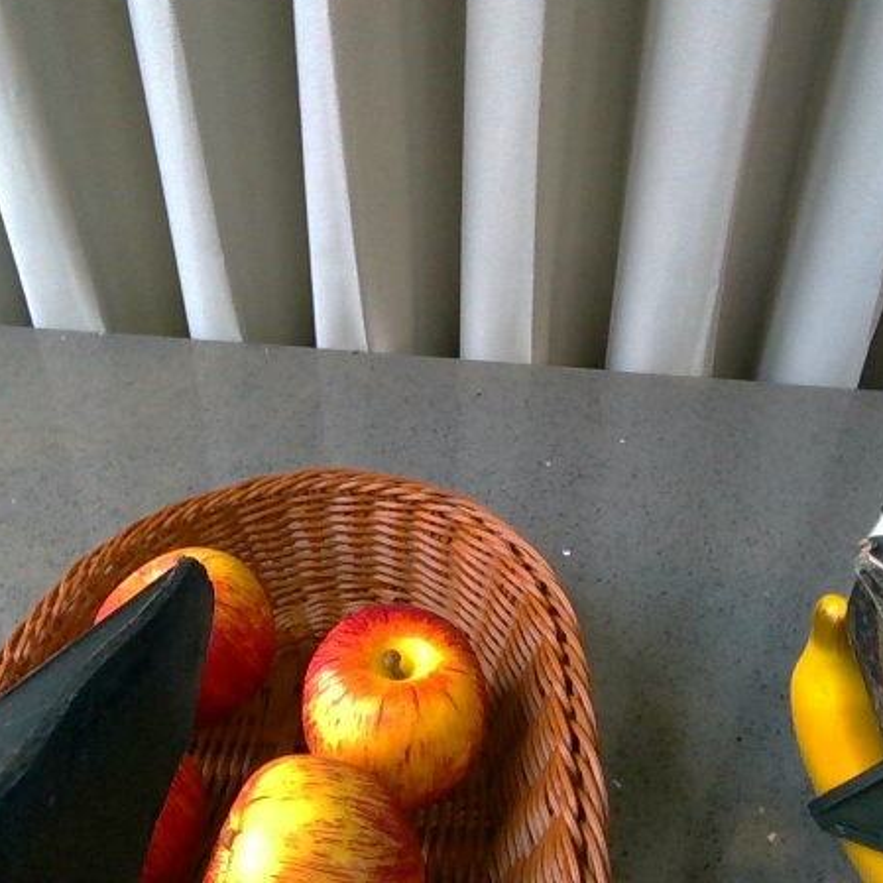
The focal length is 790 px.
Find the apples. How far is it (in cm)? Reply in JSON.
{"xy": [394, 697], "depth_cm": 27.8}
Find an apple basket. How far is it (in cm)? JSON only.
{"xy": [555, 726], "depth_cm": 28.5}
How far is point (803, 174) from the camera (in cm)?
61.2
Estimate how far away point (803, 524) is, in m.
0.506
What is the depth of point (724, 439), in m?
0.591
